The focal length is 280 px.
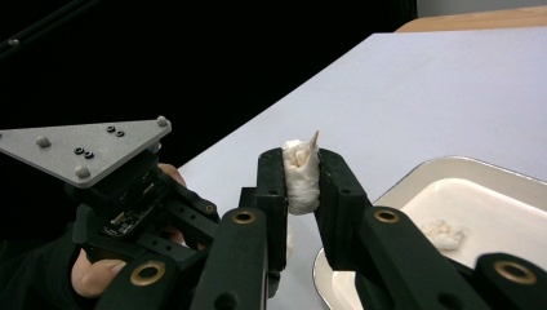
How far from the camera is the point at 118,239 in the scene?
17.0 centimetres

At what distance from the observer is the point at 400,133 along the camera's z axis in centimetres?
29.6

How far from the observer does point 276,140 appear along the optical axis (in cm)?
41.2

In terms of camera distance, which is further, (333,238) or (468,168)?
(468,168)

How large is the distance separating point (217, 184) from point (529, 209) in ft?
1.074

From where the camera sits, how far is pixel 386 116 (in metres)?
0.330

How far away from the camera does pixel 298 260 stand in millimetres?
236

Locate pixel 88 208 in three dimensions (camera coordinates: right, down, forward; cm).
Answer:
(-11.9, 3.5, 18.0)

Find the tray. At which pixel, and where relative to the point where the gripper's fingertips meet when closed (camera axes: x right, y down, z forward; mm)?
(413, 177), offset (103, 12, 111)

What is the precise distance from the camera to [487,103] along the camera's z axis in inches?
10.60

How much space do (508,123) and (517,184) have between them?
3.37 inches

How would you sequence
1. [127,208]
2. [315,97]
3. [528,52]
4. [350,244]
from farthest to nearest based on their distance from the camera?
[315,97]
[528,52]
[127,208]
[350,244]

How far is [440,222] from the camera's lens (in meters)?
0.189

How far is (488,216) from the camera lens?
0.612 feet

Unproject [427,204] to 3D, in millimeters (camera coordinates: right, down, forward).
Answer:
(119, 39, 215)

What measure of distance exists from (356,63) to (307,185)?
446mm

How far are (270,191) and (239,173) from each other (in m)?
0.316

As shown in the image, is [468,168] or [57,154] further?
[468,168]
